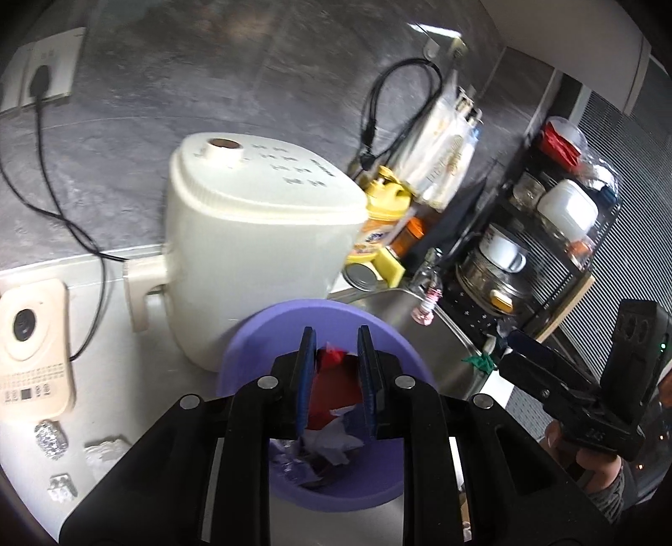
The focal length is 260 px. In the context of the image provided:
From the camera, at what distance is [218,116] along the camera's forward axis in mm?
284

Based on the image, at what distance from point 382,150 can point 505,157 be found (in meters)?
0.36

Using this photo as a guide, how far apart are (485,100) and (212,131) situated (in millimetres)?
716

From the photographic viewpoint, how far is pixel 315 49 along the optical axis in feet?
0.91

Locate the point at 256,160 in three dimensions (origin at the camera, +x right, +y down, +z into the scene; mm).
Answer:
(-78, -108, 232)

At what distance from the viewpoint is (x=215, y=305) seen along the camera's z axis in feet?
0.71

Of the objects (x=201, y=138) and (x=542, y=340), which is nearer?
(x=201, y=138)

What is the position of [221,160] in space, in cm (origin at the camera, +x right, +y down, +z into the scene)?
(-9.8, -9.5, 19.3)

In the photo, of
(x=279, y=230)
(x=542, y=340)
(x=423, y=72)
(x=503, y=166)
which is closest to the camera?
(x=279, y=230)

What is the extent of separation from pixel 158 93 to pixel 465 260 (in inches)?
29.49

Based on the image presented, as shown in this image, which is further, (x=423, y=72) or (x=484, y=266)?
(x=484, y=266)

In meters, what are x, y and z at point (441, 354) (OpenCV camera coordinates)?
(0.244, 0.193, 0.537)

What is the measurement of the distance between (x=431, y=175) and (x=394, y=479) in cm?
56.2

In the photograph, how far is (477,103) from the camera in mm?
549

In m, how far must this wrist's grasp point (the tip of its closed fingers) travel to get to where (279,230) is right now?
0.10

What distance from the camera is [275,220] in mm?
184

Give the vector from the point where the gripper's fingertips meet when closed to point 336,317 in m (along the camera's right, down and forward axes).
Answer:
(0.002, 0.015, 0.134)

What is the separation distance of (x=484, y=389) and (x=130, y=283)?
0.68 meters

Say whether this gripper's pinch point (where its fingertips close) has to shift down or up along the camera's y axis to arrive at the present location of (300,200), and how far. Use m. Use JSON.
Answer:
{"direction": "up", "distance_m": 0.090}

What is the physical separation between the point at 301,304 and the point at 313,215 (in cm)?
8.7

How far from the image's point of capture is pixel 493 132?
1.788 ft

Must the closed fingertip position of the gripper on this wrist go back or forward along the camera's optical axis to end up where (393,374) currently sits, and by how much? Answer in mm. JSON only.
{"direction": "back", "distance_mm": 45}

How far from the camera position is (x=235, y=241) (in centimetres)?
18.0

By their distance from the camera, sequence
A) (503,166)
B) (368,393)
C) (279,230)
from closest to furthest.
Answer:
(368,393) < (279,230) < (503,166)

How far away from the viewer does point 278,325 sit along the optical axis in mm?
229

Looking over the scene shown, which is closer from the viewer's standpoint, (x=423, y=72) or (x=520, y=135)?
(x=423, y=72)

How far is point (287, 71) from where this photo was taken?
0.944 ft
